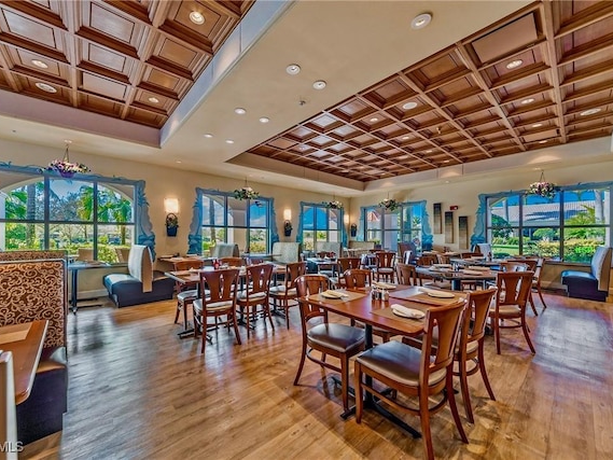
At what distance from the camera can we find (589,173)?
6.69 metres

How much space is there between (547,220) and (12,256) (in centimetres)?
1035

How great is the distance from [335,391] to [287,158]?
6.06 meters

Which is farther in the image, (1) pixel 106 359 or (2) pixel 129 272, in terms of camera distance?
(2) pixel 129 272

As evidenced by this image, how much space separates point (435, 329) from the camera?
2.43 metres

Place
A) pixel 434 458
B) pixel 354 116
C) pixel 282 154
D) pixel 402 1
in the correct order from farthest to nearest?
pixel 282 154 > pixel 354 116 > pixel 402 1 > pixel 434 458

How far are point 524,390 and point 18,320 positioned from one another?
417 cm

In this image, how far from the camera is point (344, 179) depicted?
31.0ft

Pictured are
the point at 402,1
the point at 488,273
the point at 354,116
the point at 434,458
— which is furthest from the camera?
the point at 354,116

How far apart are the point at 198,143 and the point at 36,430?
430 cm

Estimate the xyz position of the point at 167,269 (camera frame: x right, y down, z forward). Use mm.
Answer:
(-3347, 957, 6464)

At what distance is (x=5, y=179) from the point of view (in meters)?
4.80

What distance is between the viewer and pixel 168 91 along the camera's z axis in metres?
3.91

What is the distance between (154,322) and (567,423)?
15.5 feet

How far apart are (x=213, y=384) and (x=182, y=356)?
769 mm

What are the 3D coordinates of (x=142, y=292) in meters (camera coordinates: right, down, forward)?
(-3.18, 1.21, 5.20)

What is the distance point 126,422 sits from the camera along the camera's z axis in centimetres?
198

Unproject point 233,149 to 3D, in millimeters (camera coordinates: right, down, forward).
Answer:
(-1441, -1572, 5312)

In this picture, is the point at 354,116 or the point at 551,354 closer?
the point at 551,354

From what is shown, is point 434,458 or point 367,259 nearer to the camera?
point 434,458

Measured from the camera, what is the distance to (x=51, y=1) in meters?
2.44

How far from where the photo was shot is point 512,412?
88.0 inches

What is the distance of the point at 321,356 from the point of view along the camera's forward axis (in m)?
3.17
